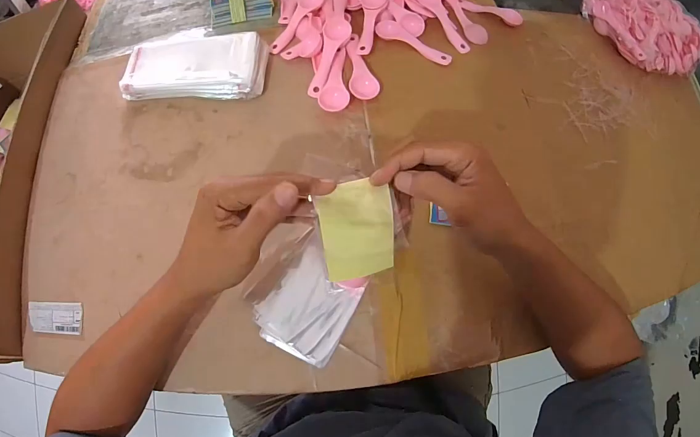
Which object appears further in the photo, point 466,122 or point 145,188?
point 466,122

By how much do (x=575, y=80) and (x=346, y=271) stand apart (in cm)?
44.2

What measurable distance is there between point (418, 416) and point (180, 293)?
332mm

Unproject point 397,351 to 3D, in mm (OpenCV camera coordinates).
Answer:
(50, 134, 365)

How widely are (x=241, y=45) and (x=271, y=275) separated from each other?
27.8 centimetres

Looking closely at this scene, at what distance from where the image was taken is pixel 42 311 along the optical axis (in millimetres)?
342

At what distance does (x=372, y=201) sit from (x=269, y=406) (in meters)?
0.369

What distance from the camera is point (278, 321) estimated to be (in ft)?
1.187

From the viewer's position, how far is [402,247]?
0.398m

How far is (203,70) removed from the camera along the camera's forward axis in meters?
0.408

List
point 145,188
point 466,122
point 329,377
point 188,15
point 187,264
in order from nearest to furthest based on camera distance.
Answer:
1. point 187,264
2. point 329,377
3. point 145,188
4. point 466,122
5. point 188,15

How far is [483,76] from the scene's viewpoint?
45.7 cm

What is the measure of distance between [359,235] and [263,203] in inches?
3.60

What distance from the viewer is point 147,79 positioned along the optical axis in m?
0.404

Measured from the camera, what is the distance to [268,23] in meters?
0.476

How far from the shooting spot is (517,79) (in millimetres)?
458

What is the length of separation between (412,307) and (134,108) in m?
0.418

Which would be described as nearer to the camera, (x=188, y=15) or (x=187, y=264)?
(x=187, y=264)

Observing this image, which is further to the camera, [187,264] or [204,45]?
[204,45]

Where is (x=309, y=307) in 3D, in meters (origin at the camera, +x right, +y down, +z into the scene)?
(-0.039, 0.088, 0.367)

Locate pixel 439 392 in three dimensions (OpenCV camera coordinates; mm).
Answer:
(133, 251, 496)

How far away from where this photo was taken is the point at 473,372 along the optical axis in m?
0.545

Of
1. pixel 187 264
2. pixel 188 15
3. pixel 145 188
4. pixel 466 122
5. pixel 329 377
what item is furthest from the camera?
pixel 188 15
